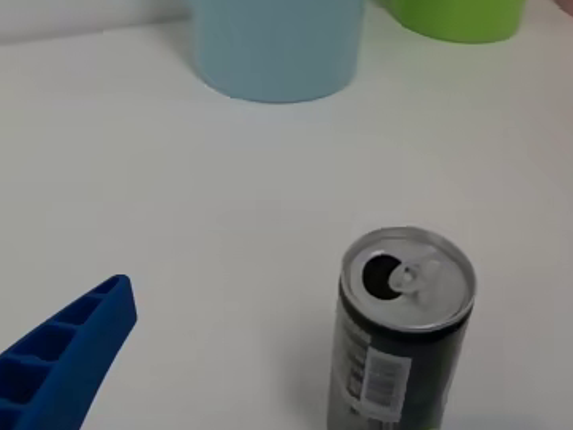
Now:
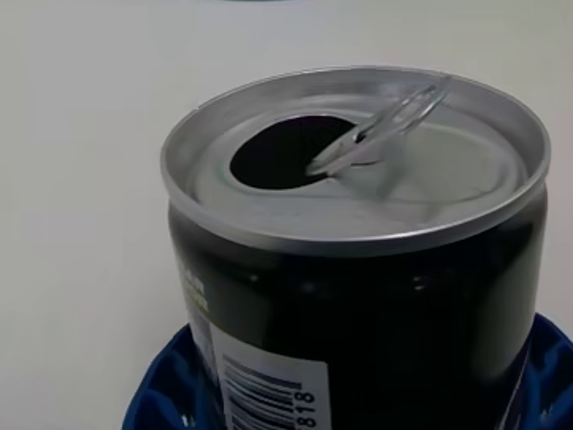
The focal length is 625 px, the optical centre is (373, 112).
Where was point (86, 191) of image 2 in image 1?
[210, 247]
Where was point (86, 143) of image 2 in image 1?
[200, 216]
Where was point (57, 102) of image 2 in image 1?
[173, 187]
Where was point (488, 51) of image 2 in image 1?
[446, 139]
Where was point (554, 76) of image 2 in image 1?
[490, 158]
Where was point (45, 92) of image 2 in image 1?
[163, 180]
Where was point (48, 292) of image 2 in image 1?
[207, 307]
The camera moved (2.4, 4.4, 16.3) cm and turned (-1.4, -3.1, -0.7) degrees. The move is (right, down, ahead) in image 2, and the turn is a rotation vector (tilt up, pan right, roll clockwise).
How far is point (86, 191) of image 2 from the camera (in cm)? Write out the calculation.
Same point in image 1: (210, 247)
Lens distortion: small
Without the rotation = (210, 247) rotated by (1.4, 3.1, 0.7) degrees = (245, 228)
Shift in x = 245 - 86 = 159 px
Pixels from centre = 245 - 373 = -128 px
Depth = (focal length * move right - pixels from centre * move ahead) / shift = (625 * 2.4 - (-128) * 16.3) / 159 = (1500 - (-2086.4)) / 159 = 3586.4 / 159 = 22.6 cm
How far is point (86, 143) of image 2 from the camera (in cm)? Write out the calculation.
Same point in image 1: (200, 216)
Lens distortion: small
Without the rotation = (200, 216) rotated by (1.4, 3.1, 0.7) degrees = (235, 197)
Shift in x = 235 - 86 = 149 px
Pixels from centre = 235 - 373 = -138 px
Depth = (focal length * move right - pixels from centre * move ahead) / shift = (625 * 2.4 - (-138) * 16.3) / 149 = (1500 - (-2249.4)) / 149 = 3749.4 / 149 = 25.2 cm
